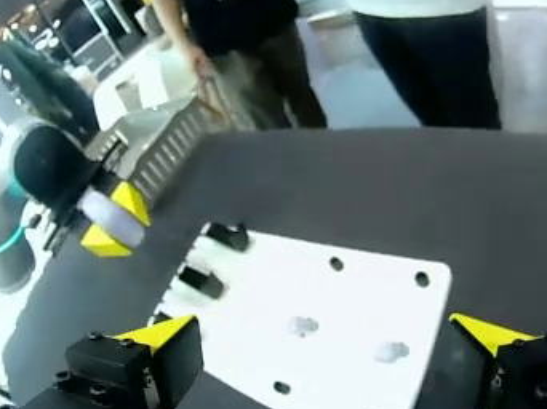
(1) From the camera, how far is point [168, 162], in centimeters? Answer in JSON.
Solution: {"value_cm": 57.0}
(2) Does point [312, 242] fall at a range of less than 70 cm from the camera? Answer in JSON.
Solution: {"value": true}
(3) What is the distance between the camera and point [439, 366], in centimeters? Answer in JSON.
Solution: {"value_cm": 20.5}
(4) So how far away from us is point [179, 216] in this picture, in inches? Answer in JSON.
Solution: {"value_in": 19.2}
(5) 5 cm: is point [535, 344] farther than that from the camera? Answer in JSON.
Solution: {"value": true}
